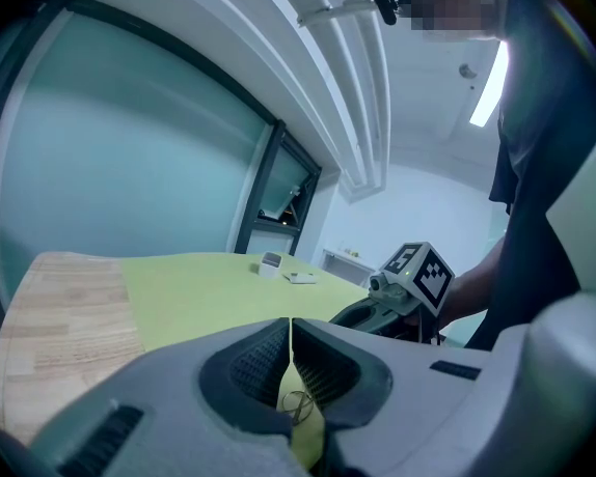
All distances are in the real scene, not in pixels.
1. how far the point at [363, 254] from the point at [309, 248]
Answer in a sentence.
As the crow flies, the point at [363, 254] to the point at [309, 248] is 1.12m.
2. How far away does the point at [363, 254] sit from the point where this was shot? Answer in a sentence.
From where the picture was taken, the point at [363, 254] is about 2.57m away.
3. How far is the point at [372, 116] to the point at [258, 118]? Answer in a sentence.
Measured in 3D, the distance from the point at [372, 116] to the point at [258, 118] is 2.17m.
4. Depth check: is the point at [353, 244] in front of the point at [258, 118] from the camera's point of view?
no
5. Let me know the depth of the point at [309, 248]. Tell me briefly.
The point at [309, 248] is at a depth of 2.03m.
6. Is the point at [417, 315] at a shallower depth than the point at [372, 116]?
yes
